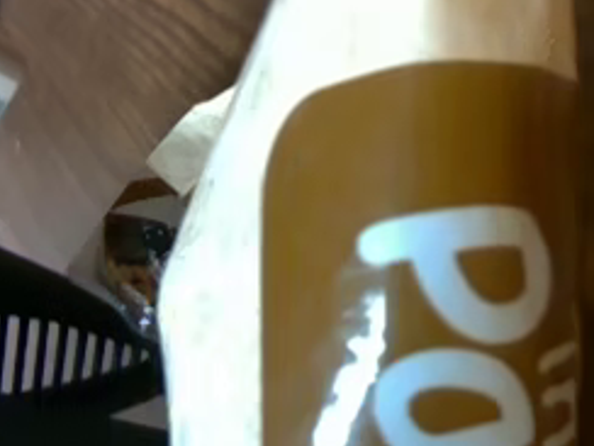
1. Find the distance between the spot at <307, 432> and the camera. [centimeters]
6.3 cm
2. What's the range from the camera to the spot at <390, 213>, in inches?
2.4 in
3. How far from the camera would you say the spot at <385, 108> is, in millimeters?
62 mm
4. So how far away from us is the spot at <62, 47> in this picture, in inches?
13.6 in
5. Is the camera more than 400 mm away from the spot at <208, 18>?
no
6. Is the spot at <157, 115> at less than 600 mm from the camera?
yes
